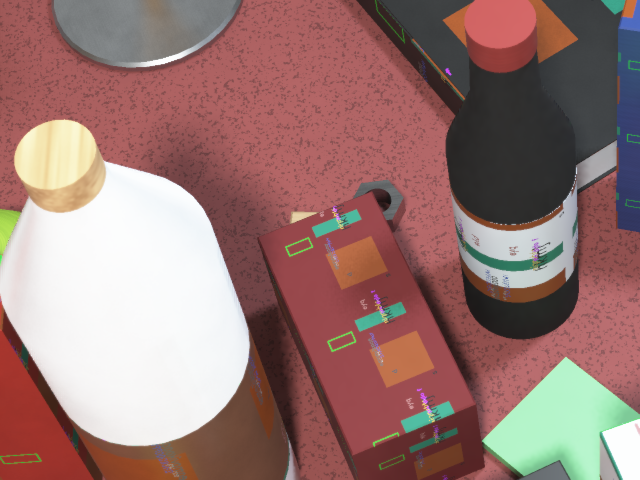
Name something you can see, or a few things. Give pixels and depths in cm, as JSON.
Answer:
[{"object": "box", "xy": [372, 346], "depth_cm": 84.6}]

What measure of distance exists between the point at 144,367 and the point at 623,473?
189 millimetres

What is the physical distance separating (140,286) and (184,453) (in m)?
0.117

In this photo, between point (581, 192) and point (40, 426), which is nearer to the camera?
point (40, 426)

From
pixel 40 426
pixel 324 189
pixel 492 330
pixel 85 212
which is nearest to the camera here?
pixel 85 212

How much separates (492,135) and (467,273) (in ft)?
0.414

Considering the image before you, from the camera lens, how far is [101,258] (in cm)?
65.7

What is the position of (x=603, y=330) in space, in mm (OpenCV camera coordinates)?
(147, 47, 917)

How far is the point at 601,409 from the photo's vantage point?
88.7 centimetres

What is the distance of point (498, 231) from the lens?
0.830 meters

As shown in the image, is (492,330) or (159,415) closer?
(159,415)

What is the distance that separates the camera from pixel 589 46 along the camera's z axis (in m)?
0.973

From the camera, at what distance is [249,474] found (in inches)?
31.81

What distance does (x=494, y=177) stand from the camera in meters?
0.798

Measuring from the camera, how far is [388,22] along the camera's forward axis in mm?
1016

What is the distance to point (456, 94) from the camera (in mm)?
974

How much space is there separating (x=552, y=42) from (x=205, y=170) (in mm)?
207

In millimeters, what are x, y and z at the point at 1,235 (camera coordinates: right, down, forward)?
(-163, -2, 910)
